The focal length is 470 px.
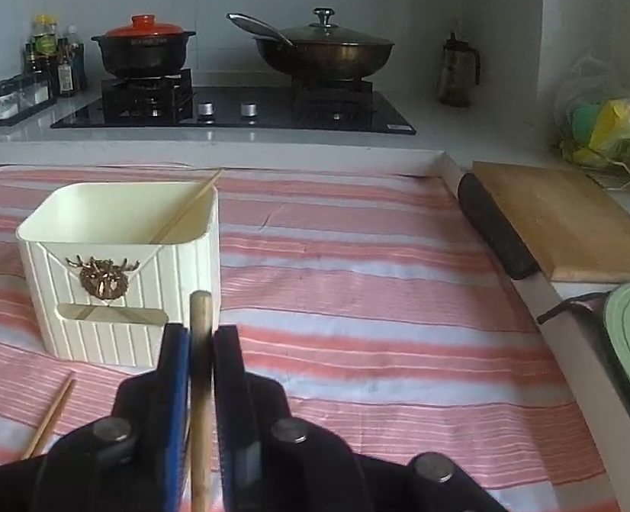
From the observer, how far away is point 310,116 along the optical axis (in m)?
0.94

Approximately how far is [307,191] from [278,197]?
0.173 feet

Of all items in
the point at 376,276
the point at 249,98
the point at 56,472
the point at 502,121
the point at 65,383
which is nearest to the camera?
the point at 56,472

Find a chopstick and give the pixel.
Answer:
[200, 449]

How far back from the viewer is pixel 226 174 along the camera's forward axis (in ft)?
2.56

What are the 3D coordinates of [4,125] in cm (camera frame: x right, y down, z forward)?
(-68.2, -28.8, 84.6)

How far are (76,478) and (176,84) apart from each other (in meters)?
1.07

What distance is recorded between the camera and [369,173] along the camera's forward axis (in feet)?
2.65

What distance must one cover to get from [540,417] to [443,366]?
0.10 m

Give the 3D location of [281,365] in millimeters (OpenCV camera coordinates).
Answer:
(-27, 94, 399)

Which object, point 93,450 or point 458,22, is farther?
point 458,22

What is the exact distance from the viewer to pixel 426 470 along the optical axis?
0.07 m

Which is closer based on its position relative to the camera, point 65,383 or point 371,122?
point 65,383

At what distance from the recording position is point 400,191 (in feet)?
2.48

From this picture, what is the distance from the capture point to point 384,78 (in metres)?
1.27

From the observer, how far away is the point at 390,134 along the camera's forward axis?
86.3cm

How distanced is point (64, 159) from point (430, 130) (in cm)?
72.2

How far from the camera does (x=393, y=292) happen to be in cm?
50.4
